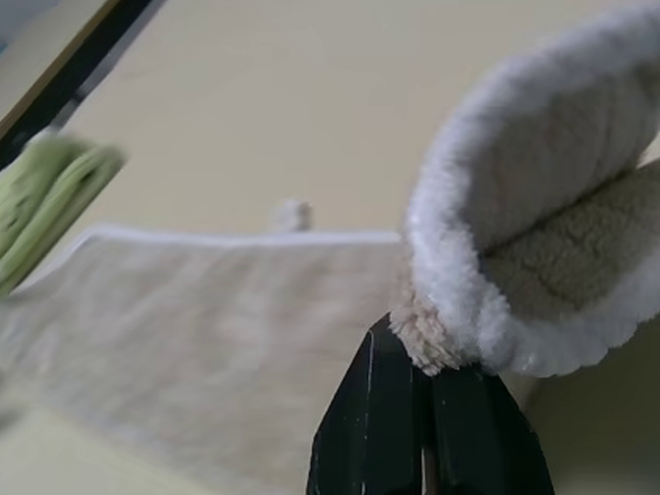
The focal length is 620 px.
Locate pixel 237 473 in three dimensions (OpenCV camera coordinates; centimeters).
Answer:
(-3.6, 8.9, 23.8)

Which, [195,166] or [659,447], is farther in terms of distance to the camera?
[195,166]

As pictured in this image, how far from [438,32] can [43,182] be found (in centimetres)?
38.5

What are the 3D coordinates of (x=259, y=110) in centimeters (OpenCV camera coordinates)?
(-5.3, -10.4, 47.8)

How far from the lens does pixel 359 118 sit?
371 mm

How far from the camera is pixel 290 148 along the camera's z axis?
0.401 metres

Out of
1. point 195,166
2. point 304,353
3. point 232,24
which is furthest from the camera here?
point 232,24

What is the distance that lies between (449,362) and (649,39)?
0.083 metres

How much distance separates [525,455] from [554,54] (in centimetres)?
8.3

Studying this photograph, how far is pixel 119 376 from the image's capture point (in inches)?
13.14

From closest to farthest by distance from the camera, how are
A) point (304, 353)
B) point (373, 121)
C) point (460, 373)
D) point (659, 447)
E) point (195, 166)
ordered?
point (460, 373) → point (659, 447) → point (304, 353) → point (373, 121) → point (195, 166)

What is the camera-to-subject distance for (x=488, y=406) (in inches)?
3.54

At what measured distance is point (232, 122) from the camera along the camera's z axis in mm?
496

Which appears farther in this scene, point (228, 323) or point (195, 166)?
point (195, 166)

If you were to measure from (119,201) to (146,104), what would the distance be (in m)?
0.195

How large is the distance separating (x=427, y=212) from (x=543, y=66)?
4.2 centimetres

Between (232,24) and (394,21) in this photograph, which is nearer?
(394,21)

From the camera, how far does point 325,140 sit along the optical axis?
378 millimetres

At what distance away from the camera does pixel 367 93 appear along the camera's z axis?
1.265 ft

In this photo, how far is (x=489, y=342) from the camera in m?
0.098

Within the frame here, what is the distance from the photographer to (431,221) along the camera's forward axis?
4.28 inches

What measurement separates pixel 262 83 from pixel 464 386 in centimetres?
45.2

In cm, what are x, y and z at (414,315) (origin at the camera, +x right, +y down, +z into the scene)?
(1.4, 1.2, 10.5)
